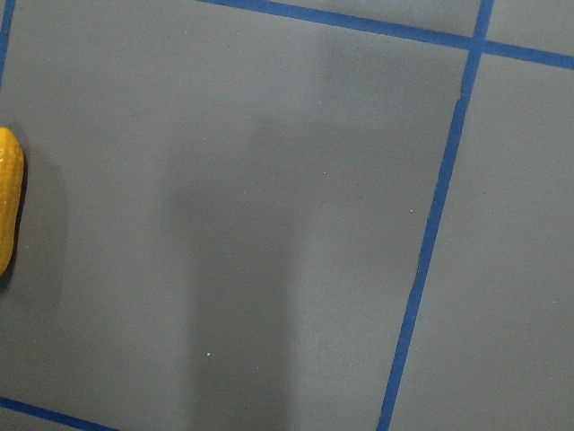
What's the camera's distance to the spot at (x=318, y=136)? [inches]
Measured from the camera, the spot at (x=318, y=136) is 13.9 in away.
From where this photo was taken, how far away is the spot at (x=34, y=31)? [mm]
Looking through the camera, the spot at (x=34, y=31) is about 366 mm away.
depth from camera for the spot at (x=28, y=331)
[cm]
The distance from the camera to the spot at (x=28, y=331) is 38.6 cm.
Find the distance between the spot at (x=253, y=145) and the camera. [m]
The estimated depth of the spot at (x=253, y=145) from the camera is 0.357 m.
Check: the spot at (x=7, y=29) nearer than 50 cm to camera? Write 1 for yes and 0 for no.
1
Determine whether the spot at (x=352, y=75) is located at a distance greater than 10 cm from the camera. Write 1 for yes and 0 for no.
1
